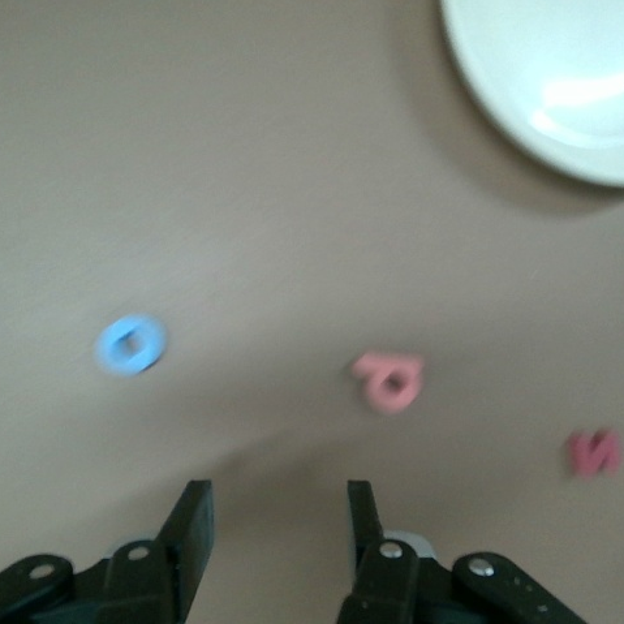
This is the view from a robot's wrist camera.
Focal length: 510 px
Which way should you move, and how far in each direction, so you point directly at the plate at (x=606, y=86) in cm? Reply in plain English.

17.9 cm right and 18.2 cm up should do it.

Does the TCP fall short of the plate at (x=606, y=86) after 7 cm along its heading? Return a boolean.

True

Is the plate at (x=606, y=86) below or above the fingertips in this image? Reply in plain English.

In the image, the plate at (x=606, y=86) is above the fingertips.

